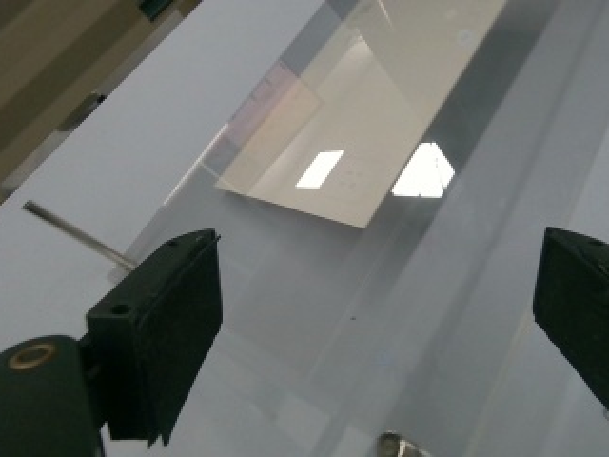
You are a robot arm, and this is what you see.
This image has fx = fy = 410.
At what distance from the camera does the surface at <136, 225> appear in centimeters? Return JSON.
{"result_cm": 30.1}

Need depth of the plate located at <364, 126> from the camera. I need it in centimeters. Return JSON.
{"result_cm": 25.0}

which one is more distant the surface at <261, 370> or the surface at <67, 172>
Return JSON.
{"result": "surface at <67, 172>"}

How far off is the surface at <111, 130> from whoever took this picture in centimeters? Return JSON.
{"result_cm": 40.7}

the depth at the surface at <516, 158> in centimeters? Return JSON.
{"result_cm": 19.3}

Please determine how far apart the surface at <136, 225> and the plate located at <364, 126> are. I need it in centimeters. Return JSON.
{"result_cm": 17.4}

Along the viewing direction, how far away is the surface at <360, 341> in centimeters? Return JSON.
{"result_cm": 18.0}

